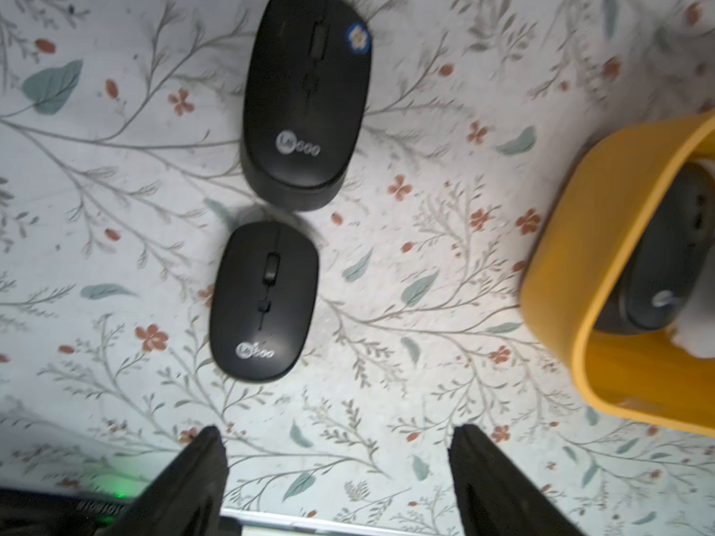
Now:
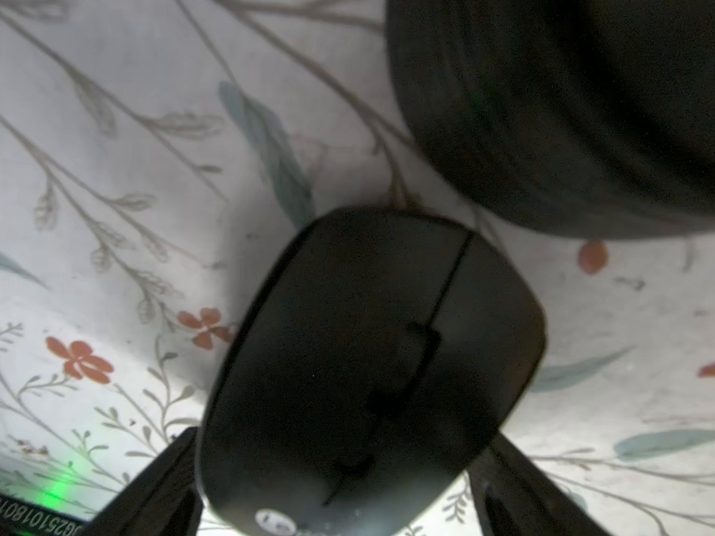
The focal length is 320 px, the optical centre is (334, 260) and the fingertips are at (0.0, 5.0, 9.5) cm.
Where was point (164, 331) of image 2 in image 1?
[192, 304]
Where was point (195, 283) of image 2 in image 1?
[203, 274]
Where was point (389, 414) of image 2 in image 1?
[271, 284]
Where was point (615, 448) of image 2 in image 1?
[402, 301]
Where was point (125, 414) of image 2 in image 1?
[174, 369]
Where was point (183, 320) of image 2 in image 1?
[200, 294]
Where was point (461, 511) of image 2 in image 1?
[364, 376]
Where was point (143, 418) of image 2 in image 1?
[184, 369]
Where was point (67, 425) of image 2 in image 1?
[141, 393]
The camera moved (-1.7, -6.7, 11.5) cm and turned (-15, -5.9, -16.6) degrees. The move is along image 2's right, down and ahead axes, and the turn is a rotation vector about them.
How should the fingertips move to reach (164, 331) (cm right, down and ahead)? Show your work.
In image 1: (192, 304)
Lens distortion: small
Without the rotation = (192, 304) rotated by (15, 5.9, 16.6) degrees = (233, 184)
Parallax in y = 184 − 331 = -147 px
Pixels from centre = 184 − 260 = -76 px
Depth = (focal length × move down − pixels from centre × move ahead) ÷ parallax = (320 × (-6.7) − (-76) × 11.5) ÷ (-147) = (-2144 − (-874)) ÷ (-147) = -1270 ÷ (-147) = 8.6 cm
Right of the camera = (x − centre x) × depth ÷ focal length = (164 − 334) × 8.6 ÷ 320 = -4.6 cm
Down from the camera = (y − centre y) × depth ÷ focal length = (331 − 260) × 8.6 ÷ 320 = 1.9 cm
From the fingertips = (right, down, depth) − fingertips = (-4.6, 1.9, 8.6) − (0.0, 5.0, 9.5) = (-4.6, -3.1, -0.9) cm
Would closing now pinch that exact spot? no
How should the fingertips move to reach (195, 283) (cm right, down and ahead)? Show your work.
In image 1: (203, 274)
Lens distortion: small
Without the rotation = (203, 274) rotated by (15, 5.9, 16.6) degrees = (249, 157)
Parallax in y = 157 − 283 = -126 px
Pixels from centre = 157 − 260 = -103 px
Depth = (focal length × move down − pixels from centre × move ahead) ÷ parallax = (320 × (-6.7) − (-103) × 11.5) ÷ (-126) = (-2144 − (-1184.5)) ÷ (-126) = -959.5 ÷ (-126) = 7.6 cm
Right of the camera = (x − centre x) × depth ÷ focal length = (195 − 334) × 7.6 ÷ 320 = -3.3 cm
Down from the camera = (y − centre y) × depth ÷ focal length = (283 − 260) × 7.6 ÷ 320 = 0.5 cm
From the fingertips = (right, down, depth) − fingertips = (-3.3, 0.5, 7.6) − (0.0, 5.0, 9.5) = (-3.3, -4.5, -1.9) cm
Would closing now pinch that exact spot? no
